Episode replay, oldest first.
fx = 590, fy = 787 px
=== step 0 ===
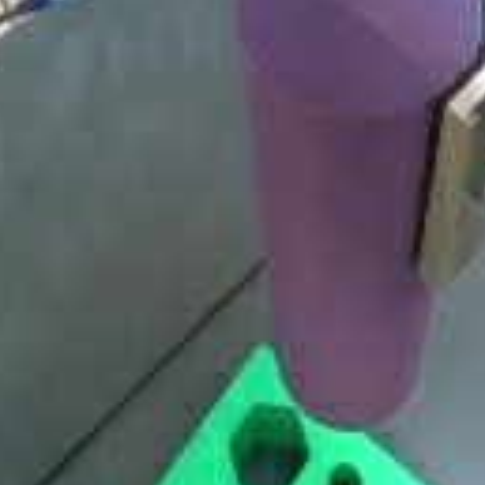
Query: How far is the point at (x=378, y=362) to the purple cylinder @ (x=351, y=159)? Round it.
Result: roughly 0.06 meters
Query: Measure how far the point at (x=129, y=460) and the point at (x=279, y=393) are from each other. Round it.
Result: roughly 0.12 meters
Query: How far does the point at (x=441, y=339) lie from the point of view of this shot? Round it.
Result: roughly 0.46 meters
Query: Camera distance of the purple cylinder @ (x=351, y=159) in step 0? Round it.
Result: roughly 0.11 meters
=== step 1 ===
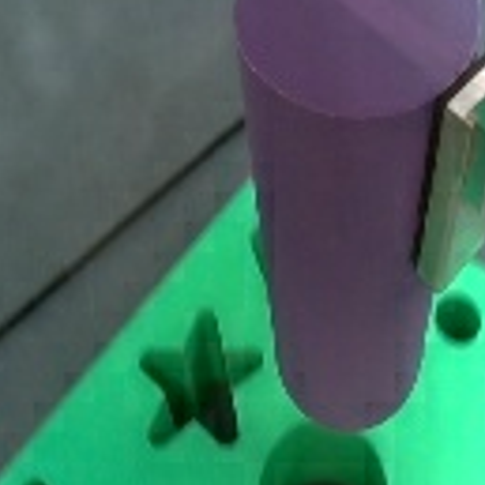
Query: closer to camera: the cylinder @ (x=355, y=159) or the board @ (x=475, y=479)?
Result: the cylinder
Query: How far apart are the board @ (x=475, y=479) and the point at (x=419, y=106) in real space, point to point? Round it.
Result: roughly 0.16 meters
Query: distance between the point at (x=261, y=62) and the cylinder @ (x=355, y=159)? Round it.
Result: roughly 0.02 meters
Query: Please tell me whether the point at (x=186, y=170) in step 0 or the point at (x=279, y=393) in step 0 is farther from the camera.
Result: the point at (x=186, y=170) in step 0
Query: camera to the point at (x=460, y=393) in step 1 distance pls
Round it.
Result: roughly 0.25 meters
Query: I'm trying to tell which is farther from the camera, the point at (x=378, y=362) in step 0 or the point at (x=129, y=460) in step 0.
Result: the point at (x=129, y=460) in step 0
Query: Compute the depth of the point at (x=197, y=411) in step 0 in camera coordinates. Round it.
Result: roughly 0.45 meters
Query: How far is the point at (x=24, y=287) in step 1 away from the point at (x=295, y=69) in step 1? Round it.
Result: roughly 0.28 meters
